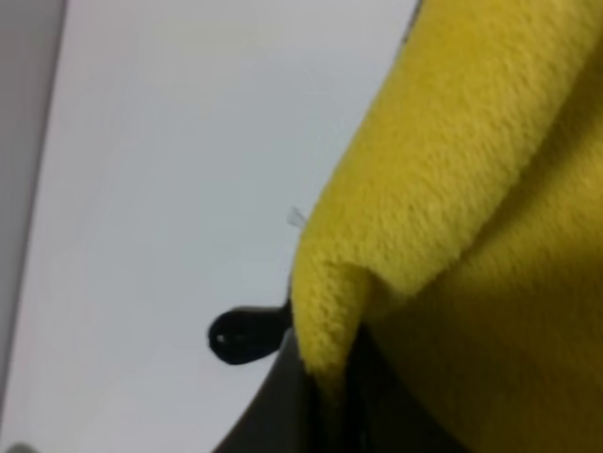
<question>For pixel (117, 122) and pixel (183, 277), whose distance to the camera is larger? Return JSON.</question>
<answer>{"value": "pixel (117, 122)"}</answer>
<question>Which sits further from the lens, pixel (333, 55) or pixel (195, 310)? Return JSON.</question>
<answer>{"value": "pixel (195, 310)"}</answer>
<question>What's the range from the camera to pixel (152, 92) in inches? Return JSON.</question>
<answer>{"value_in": 11}</answer>
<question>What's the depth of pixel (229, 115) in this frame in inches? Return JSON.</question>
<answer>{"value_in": 10}</answer>
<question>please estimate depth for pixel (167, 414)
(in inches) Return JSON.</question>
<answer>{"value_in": 10}</answer>
